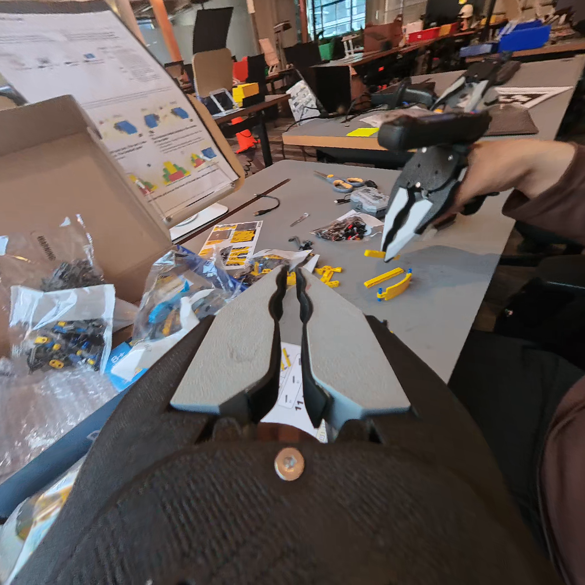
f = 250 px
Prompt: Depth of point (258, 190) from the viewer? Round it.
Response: 76 centimetres

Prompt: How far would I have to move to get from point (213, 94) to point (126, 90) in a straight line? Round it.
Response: 164 centimetres

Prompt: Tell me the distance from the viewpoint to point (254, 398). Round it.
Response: 7 centimetres

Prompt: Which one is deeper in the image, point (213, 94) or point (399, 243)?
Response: Point (213, 94)

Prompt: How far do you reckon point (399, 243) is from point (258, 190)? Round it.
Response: 55 centimetres

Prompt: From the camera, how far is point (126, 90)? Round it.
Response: 51 centimetres

